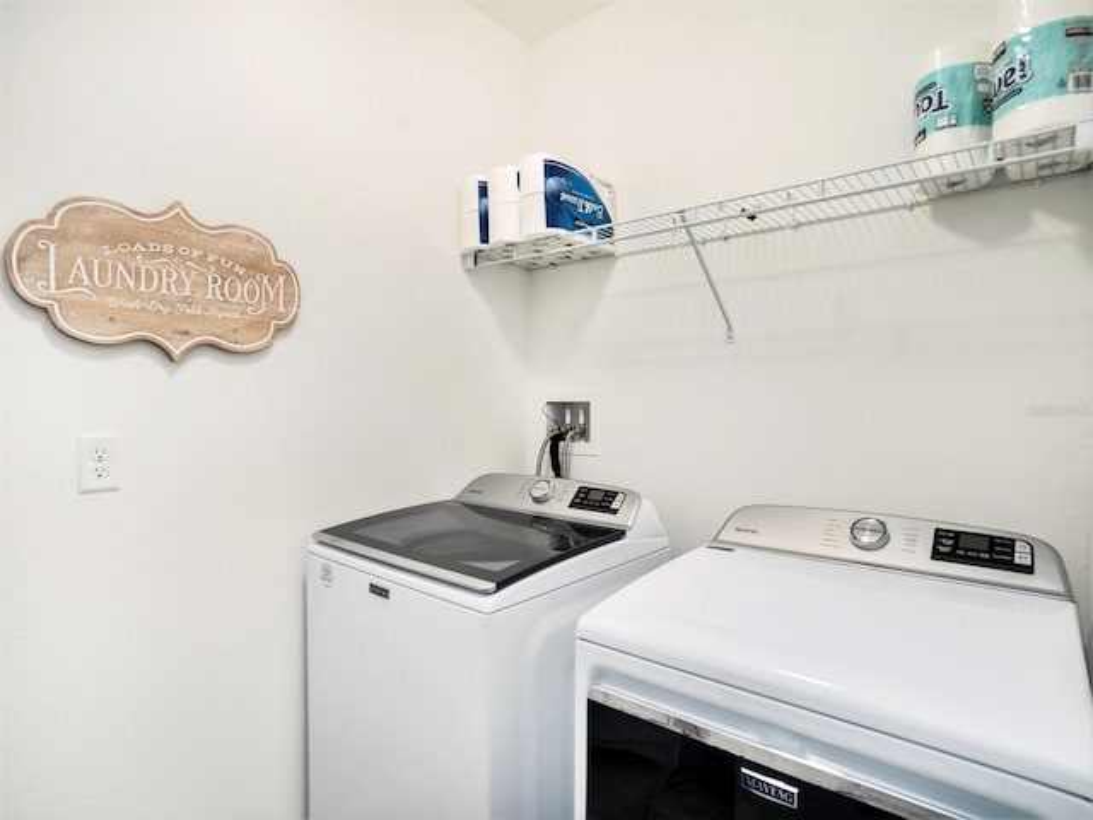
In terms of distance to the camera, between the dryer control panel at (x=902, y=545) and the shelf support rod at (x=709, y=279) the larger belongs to the shelf support rod.
